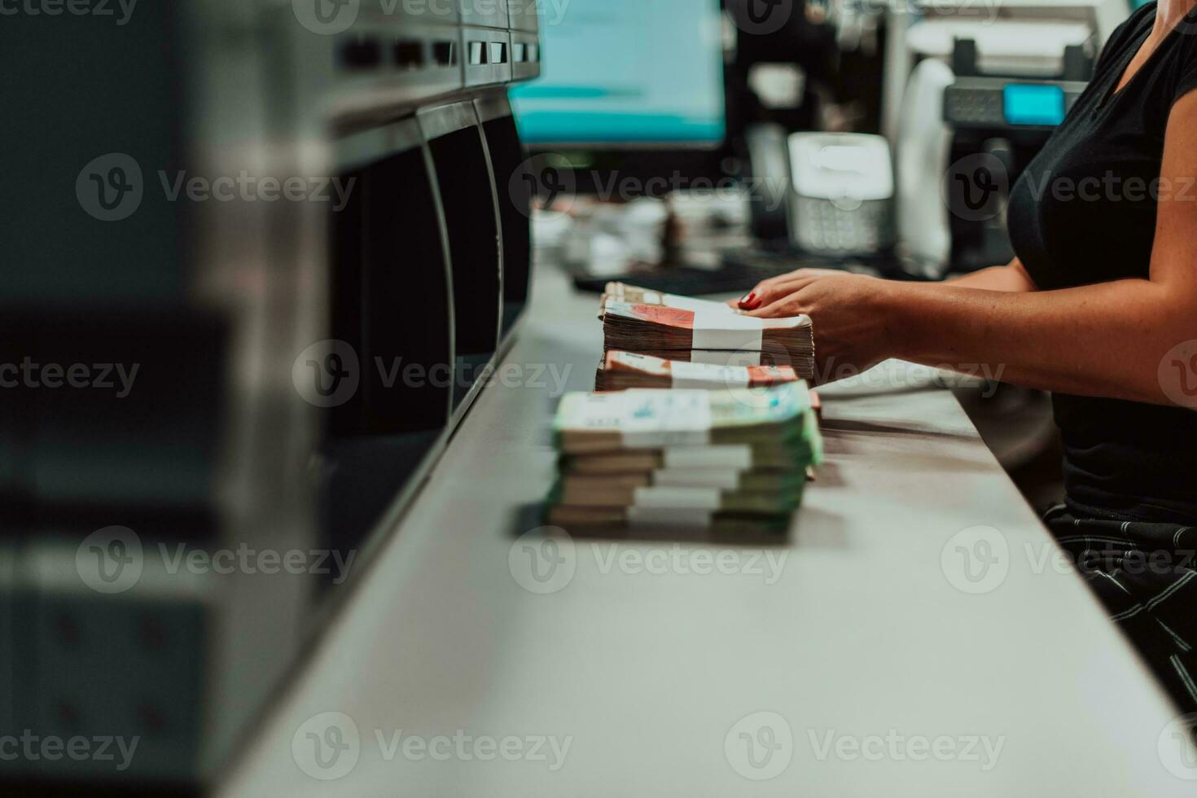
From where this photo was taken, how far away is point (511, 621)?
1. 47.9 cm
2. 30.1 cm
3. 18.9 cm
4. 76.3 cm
4

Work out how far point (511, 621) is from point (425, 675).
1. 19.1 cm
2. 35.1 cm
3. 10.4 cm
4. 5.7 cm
4

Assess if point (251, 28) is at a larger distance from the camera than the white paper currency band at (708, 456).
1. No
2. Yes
1

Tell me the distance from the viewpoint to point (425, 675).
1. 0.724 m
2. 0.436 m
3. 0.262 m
1

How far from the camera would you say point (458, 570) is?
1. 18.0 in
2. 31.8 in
2

